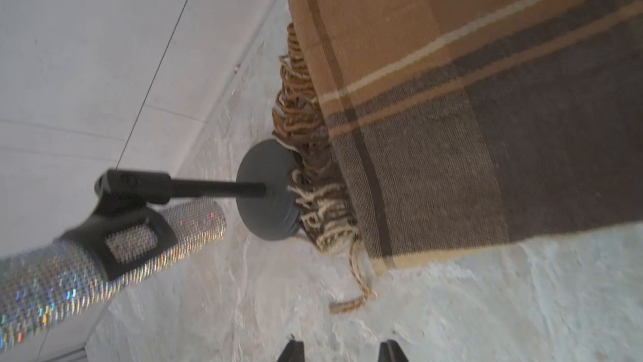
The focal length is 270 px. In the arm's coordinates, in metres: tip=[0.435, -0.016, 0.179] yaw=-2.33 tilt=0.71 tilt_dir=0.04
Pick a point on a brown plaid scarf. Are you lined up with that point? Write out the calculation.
Brown plaid scarf: pixel (517, 97)
Going straight down, the gripper lands at: (440, 260)
Gap right in the picture ≈ 0.053 m
Gap up in the picture ≈ 0.111 m
Picture right, in the arm's axes = (cos(yaw), sin(yaw)) = (cos(-2.33), sin(-2.33)) = (-0.688, -0.725)
Picture up, in the arm's axes = (-sin(yaw), cos(yaw)) = (0.725, -0.688)
Move = gap right × picture right + gap up × picture up = 0.053 × (-0.688, -0.725) + 0.111 × (0.725, -0.688) = (0.044, -0.115) m
New position = tip + move = (0.435, -0.016) + (0.044, -0.115) = (0.479, -0.131) m
Distance to move = √(0.044² + (-0.115)²) = 0.123 m
Lined up (within 0.02 m)? 0.123 ≥ 0.02, so no
